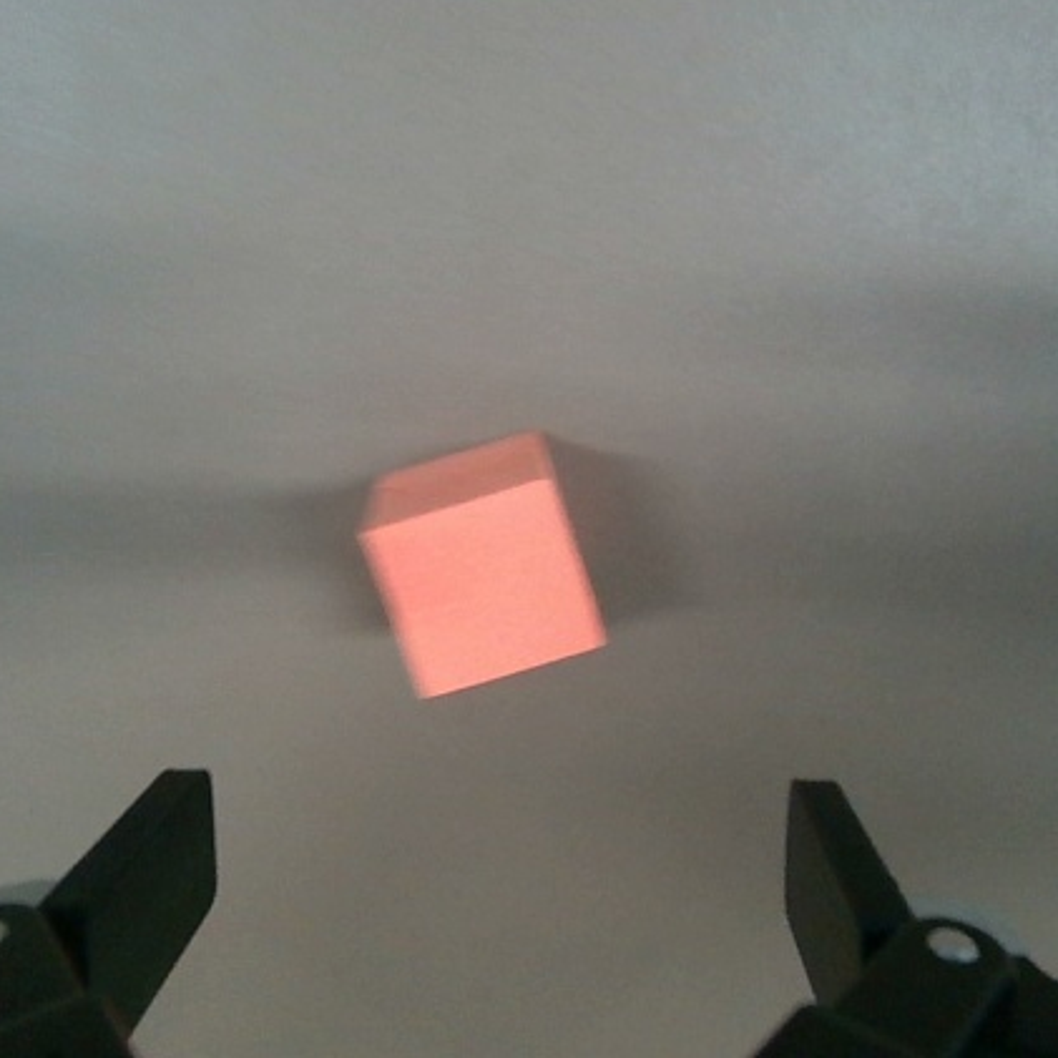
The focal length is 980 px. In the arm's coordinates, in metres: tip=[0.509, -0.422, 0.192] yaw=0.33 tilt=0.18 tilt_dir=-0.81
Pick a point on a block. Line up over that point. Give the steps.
Block: pixel (483, 569)
Where the gripper would land: (494, 560)
Gap right in the image ~ -0.003 m
Gap up in the image ~ -0.003 m
Image right, in the arm's axes = (cos(yaw), sin(yaw)) = (cos(0.33), sin(0.33)) = (0.946, 0.324)
Image up, in the arm's axes = (-sin(yaw), cos(yaw)) = (-0.324, 0.946)
Move = gap right * image right + gap up * image up = -0.003 * (0.946, 0.324) + (-0.003) * (-0.324, 0.946) = (-0.002, -0.004) m
Target = tip + move = (0.509, -0.422) + (-0.002, -0.004) = (0.507, -0.426) m
Length of the move = sqrt((-0.002)**2 + (-0.004)**2) = 0.004 m
Lined up to begin with (within 0.02 m)? 0.004 < 0.02, so yes
